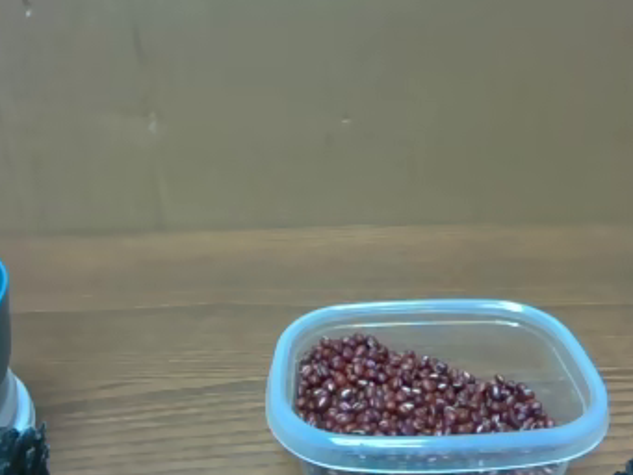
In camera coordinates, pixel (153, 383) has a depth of 41.1 centimeters.
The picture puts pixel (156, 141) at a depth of 60.7 centimeters.
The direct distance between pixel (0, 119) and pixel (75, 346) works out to 27.9 centimeters.
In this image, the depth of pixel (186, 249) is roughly 60.0 centimeters.
